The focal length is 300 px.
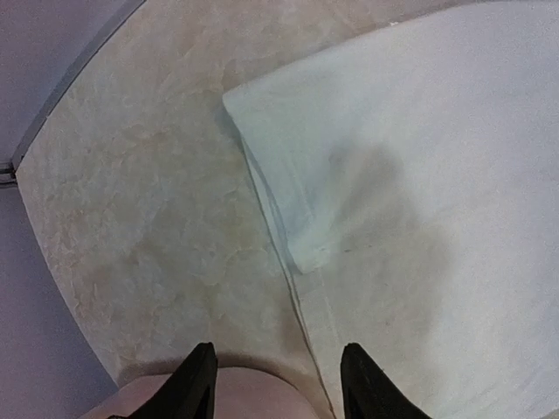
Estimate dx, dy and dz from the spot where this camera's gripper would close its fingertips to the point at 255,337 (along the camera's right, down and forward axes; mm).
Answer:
(-18, 55, 133)

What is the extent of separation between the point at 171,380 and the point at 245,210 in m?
0.15

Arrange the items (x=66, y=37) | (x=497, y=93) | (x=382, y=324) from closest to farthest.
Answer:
(x=497, y=93), (x=382, y=324), (x=66, y=37)

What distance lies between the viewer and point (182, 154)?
0.22m

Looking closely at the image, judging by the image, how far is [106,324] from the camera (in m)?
0.28

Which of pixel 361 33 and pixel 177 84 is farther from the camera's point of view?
pixel 177 84

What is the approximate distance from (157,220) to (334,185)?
0.15m

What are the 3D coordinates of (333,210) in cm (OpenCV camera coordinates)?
(3.7, 0.4, 19.2)

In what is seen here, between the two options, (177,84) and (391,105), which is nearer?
(391,105)

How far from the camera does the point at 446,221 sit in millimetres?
170

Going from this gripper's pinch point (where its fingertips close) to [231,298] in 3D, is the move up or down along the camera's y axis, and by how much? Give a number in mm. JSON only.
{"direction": "down", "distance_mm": 22}

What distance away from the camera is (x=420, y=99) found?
0.539ft

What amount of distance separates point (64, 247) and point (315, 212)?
0.29 m

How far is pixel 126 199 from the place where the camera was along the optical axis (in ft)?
0.80

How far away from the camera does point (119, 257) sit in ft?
0.84

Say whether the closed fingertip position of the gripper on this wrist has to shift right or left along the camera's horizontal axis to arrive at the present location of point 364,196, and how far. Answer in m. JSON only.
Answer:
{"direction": "right", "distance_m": 0.056}

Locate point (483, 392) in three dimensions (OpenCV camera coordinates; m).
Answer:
(0.175, 0.159, 0.175)

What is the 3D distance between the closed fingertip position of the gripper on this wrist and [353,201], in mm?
120

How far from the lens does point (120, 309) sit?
0.27 m

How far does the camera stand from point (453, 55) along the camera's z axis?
0.498 feet

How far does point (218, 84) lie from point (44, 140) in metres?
0.24

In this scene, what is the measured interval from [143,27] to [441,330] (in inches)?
13.60

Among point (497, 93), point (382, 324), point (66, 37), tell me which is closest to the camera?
point (497, 93)

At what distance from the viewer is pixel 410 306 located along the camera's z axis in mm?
186

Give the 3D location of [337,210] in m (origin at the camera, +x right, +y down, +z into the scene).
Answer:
(0.039, 0.004, 0.191)

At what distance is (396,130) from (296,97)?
69 millimetres
